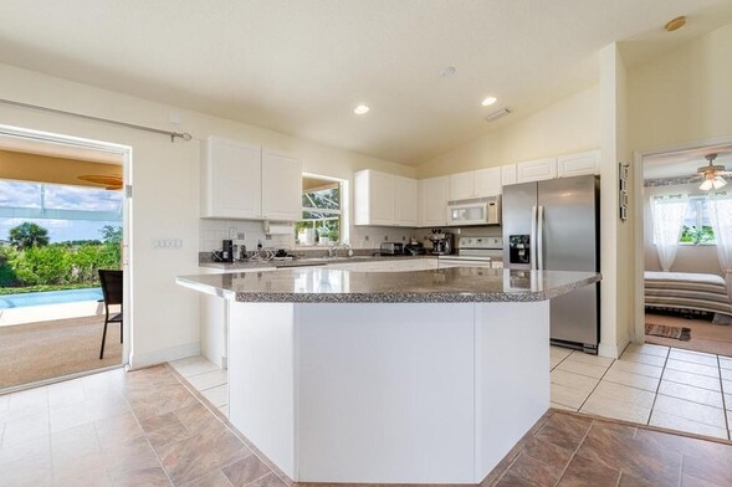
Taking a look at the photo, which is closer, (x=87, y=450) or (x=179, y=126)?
(x=87, y=450)

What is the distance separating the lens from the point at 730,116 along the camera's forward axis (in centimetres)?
304

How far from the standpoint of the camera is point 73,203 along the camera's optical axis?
11.7ft

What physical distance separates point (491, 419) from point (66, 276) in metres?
4.36

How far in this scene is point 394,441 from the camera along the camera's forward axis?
1.49 meters

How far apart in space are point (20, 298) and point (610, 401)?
546cm

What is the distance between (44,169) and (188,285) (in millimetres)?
3534

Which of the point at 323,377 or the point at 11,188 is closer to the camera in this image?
the point at 323,377

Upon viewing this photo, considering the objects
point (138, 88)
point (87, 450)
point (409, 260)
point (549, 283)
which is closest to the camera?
point (549, 283)

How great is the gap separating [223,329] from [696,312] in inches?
242

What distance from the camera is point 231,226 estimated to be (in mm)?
3705

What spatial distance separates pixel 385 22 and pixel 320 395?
2.61 metres

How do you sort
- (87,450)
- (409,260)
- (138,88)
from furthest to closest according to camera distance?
(409,260) > (138,88) > (87,450)

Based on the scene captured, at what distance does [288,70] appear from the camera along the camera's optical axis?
117 inches

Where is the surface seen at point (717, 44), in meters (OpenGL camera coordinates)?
(3.35, 1.90, -3.09)

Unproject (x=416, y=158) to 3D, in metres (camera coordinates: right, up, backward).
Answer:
(0.84, 1.38, -5.47)

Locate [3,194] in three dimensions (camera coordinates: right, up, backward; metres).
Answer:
(-2.99, 0.40, -2.92)

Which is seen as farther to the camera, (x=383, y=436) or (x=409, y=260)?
(x=409, y=260)

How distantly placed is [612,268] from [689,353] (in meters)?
1.17

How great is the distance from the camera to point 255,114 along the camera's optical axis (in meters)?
3.62

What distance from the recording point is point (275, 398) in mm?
1621

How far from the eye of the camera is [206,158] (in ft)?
11.0

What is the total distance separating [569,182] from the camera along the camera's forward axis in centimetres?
333
